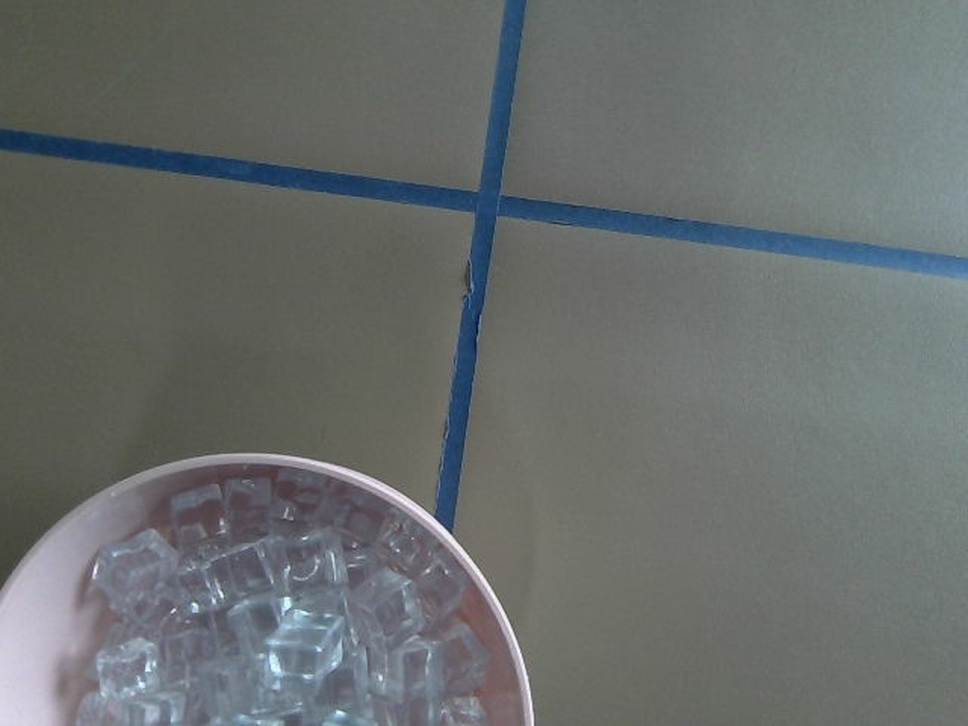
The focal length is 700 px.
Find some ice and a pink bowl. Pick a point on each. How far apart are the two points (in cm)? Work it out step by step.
Ice: at (129, 664), depth: about 28.1 cm
Pink bowl: at (52, 620), depth: about 27.6 cm
Difference in the image plane: about 3.4 cm
Depth difference = 28.1 - 27.6 = 0.5 cm
Straight-line distance = sqrt(difference in the image plane^2 + depth difference^2) = sqrt(3.4^2 + 0.5^2) = 3.4 cm
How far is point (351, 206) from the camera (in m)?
0.34
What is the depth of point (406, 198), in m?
0.34
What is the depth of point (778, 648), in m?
0.34
